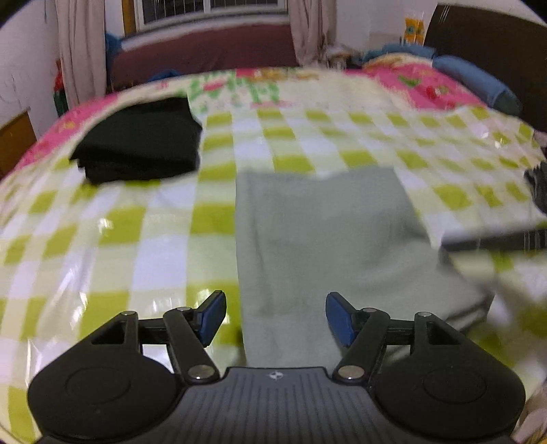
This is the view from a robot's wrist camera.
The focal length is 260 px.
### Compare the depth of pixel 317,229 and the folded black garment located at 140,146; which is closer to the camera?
Pixel 317,229

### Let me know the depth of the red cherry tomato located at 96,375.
Not visible

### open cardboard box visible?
No

